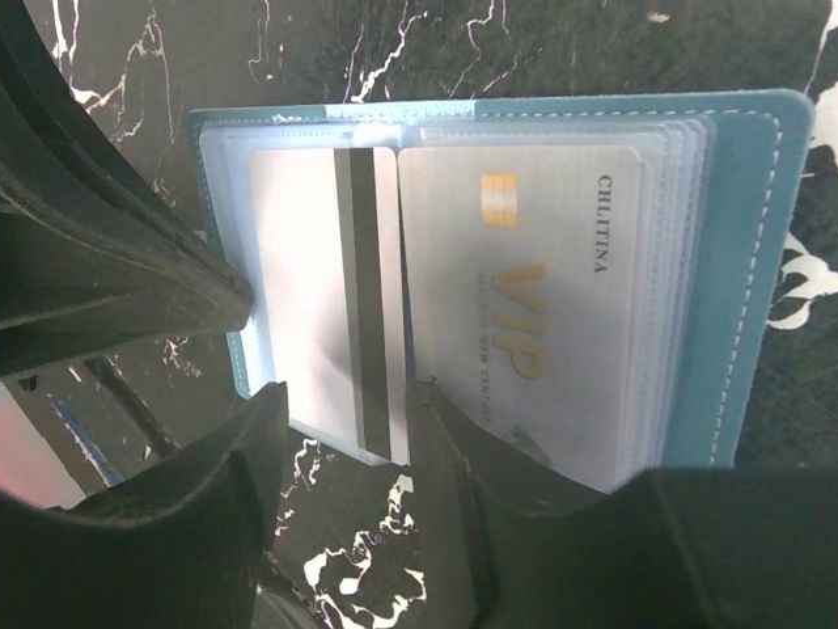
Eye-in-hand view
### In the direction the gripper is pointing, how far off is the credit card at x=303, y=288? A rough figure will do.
4 cm.

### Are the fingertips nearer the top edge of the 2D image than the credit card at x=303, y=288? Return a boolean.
False.

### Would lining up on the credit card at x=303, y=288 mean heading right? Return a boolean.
False

